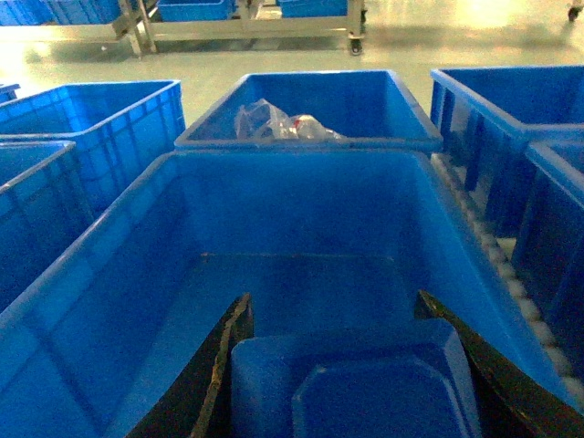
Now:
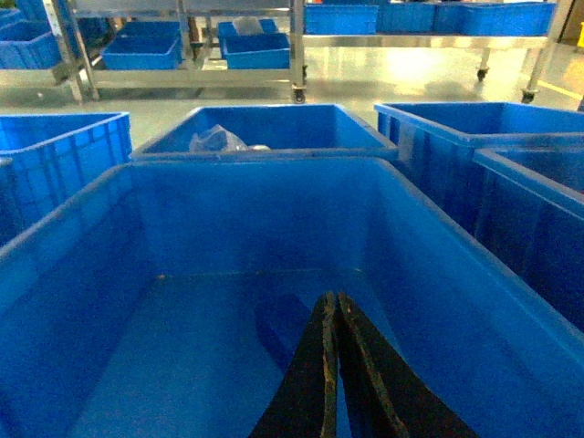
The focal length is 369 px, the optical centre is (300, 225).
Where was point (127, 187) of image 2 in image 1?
[172, 176]
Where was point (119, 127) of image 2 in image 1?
[170, 96]
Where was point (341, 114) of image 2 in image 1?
[391, 85]
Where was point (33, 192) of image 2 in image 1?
[94, 170]
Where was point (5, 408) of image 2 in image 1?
[73, 385]
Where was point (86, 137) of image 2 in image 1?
[140, 111]
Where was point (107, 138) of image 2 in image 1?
[159, 109]
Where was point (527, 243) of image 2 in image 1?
[571, 255]
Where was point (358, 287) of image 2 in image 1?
[389, 279]
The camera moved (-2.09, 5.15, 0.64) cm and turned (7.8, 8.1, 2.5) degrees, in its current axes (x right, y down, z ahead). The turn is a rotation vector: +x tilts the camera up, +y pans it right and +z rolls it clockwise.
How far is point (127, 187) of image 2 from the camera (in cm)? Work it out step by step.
Same point in image 1: (172, 176)
Lens distortion: small
Without the rotation = (172, 176) rotated by (-7.8, -8.1, -2.5) degrees = (110, 232)
Disparity in y = 232 - 187 = 45 px
Pixels from centre = 232 - 225 = 7 px
Depth = (focal length * move down - pixels from centre * move ahead) / disparity = (369 * 5.15 - 7 * 0.64) / 45 = (1900.35 - 4.48) / 45 = 1895.87 / 45 = 42.1 cm
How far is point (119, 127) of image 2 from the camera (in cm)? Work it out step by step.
Same point in image 1: (170, 96)
Lens distortion: small
Without the rotation = (170, 96) rotated by (-7.8, -8.1, -2.5) degrees = (109, 151)
Disparity in y = 151 - 127 = 24 px
Pixels from centre = 151 - 225 = -74 px
Depth = (focal length * move down - pixels from centre * move ahead) / disparity = (369 * 5.15 - (-74) * 0.64) / 24 = (1900.35 - (-47.36)) / 24 = 1947.71 / 24 = 81.2 cm
